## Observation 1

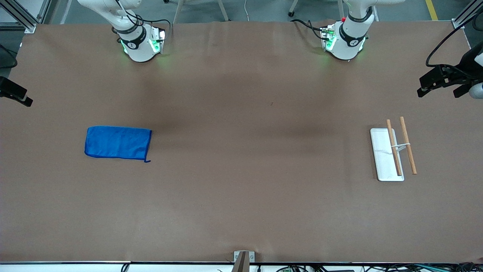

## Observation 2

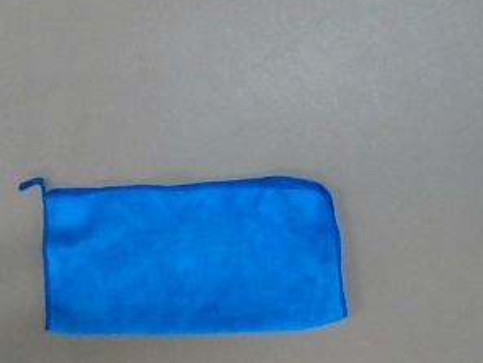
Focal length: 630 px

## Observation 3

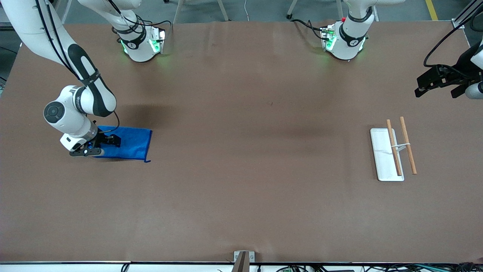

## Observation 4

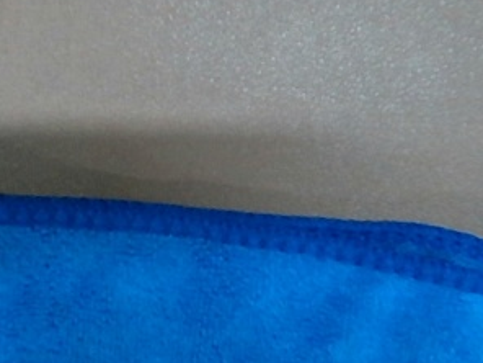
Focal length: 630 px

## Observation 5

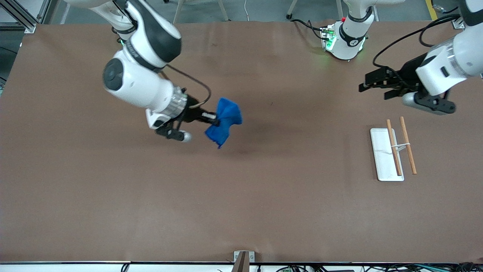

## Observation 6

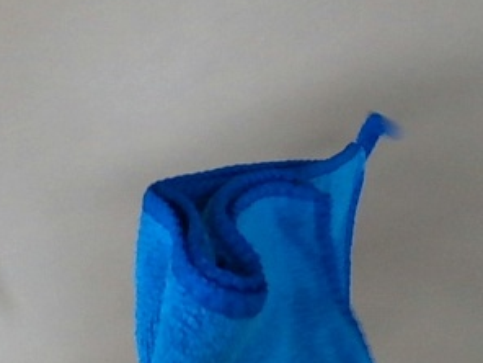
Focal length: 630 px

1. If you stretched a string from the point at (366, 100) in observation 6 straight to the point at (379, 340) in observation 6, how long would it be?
about 7.2 inches
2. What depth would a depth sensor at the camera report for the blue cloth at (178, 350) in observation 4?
about 5.4 inches
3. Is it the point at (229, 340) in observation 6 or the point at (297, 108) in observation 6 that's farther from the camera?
the point at (297, 108) in observation 6
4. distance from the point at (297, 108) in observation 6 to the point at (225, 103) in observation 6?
about 2.3 inches
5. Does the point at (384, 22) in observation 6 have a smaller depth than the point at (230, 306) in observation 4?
no
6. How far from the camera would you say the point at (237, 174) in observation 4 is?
about 5.5 inches
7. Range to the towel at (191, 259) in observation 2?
about 24.3 inches
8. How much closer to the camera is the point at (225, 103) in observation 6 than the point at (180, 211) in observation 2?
5.2 inches
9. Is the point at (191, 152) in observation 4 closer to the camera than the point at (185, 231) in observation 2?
yes
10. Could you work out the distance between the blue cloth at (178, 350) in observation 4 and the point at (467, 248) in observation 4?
about 2.6 inches
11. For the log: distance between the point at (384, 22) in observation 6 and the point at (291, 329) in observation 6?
about 11.6 inches
